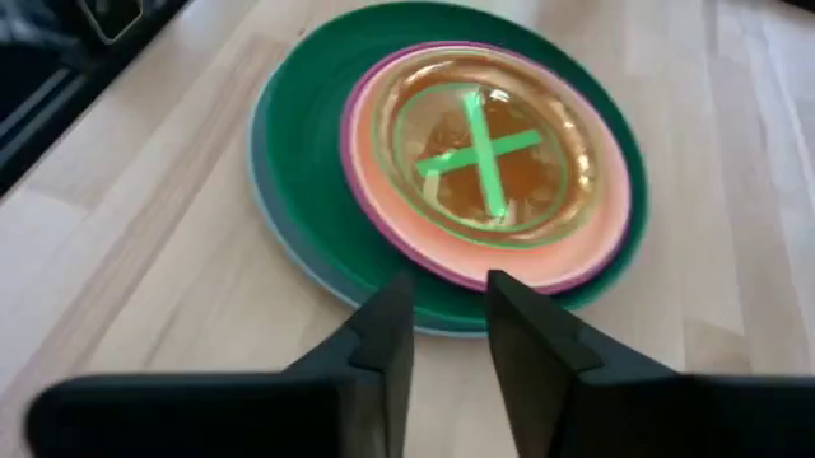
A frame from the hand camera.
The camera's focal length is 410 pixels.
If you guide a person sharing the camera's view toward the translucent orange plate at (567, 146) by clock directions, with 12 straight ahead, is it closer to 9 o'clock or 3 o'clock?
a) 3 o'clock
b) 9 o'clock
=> a) 3 o'clock
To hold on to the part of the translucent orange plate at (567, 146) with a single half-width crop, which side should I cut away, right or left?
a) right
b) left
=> b) left
